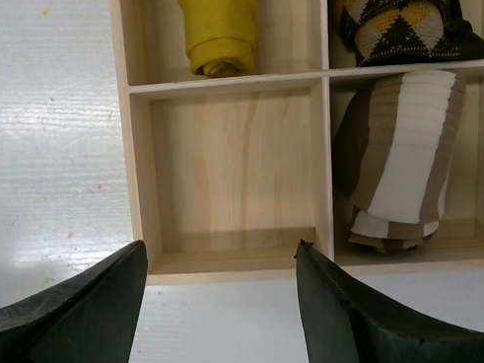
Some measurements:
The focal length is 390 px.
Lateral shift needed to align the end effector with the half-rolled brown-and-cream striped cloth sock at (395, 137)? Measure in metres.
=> Estimate: 0.091m to the right.
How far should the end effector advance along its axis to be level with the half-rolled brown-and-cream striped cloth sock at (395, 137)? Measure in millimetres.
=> About 78mm, forward only.
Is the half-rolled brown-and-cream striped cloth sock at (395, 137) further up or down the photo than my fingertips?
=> In the photo, the half-rolled brown-and-cream striped cloth sock at (395, 137) appears further up.
